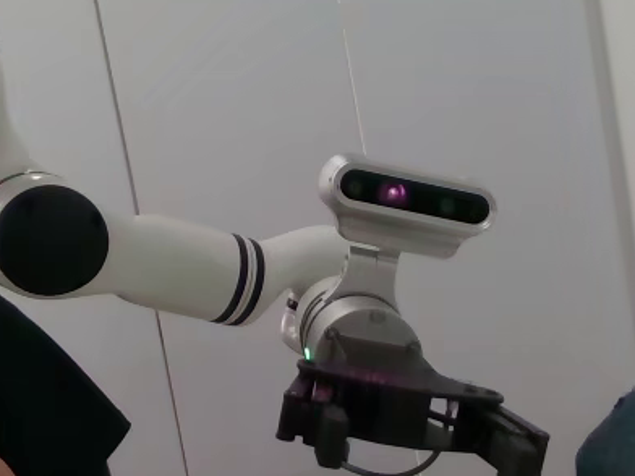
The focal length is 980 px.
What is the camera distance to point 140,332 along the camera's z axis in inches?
64.93

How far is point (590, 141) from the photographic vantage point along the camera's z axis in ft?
4.640

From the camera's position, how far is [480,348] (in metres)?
1.477

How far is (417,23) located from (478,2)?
0.306ft

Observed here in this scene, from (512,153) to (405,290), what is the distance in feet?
0.857

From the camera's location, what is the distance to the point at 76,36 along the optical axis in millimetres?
1580

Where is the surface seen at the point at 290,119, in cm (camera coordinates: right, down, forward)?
(-4.1, -18.2, 151.8)

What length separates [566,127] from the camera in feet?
4.662

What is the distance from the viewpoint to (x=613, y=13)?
133.8cm

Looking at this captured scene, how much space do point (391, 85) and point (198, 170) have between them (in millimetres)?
332

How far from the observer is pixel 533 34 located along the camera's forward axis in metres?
1.424

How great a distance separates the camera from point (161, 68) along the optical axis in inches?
61.30

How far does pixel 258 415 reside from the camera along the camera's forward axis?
5.298 ft

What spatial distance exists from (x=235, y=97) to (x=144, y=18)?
7.38 inches

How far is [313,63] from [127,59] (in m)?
0.298

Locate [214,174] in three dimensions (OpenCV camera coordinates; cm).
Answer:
(-16.1, -10.0, 155.3)

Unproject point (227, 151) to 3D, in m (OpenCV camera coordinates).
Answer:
(-0.140, -0.135, 1.545)

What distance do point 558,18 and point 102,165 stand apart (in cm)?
73.6
